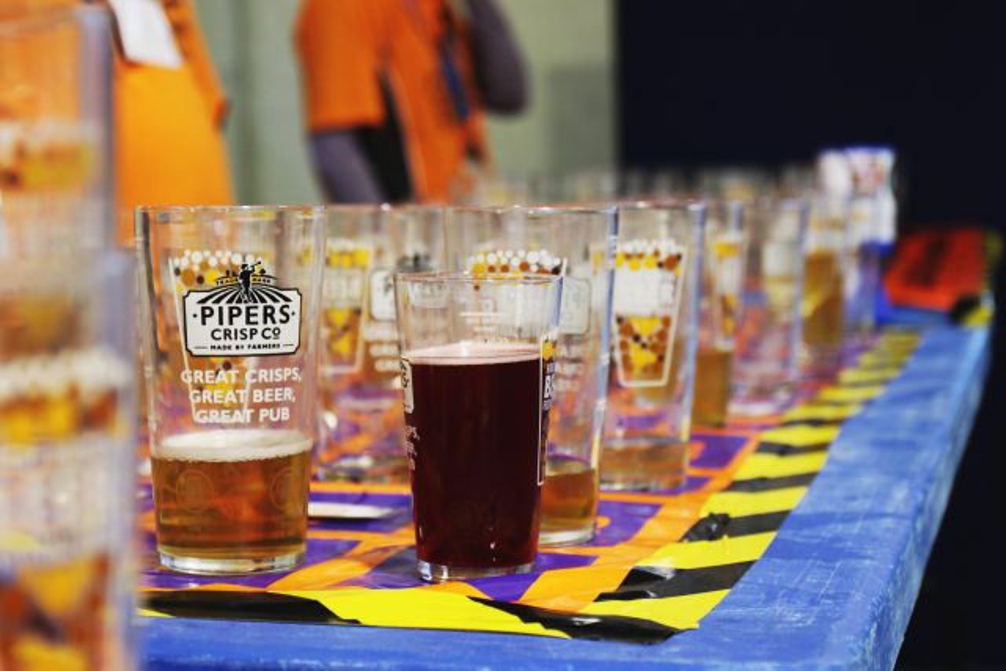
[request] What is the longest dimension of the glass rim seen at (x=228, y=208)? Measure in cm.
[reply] 7.9 centimeters.
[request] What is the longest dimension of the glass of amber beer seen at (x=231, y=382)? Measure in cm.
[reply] 15.3 centimeters.
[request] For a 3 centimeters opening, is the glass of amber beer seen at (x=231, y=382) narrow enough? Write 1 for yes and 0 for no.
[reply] 0
